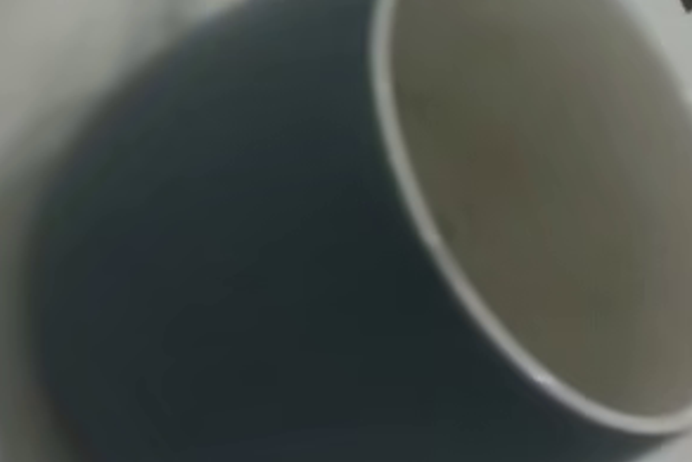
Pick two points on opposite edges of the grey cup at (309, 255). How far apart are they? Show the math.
True size ≈ 11.3 cm
Opposite edges: (48, 399), (665, 60)
Apparent size = √((665 - 48)² + (399 - 60)²) = 704 px
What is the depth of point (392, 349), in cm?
18.5
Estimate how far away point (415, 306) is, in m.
0.180
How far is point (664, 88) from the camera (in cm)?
23.8
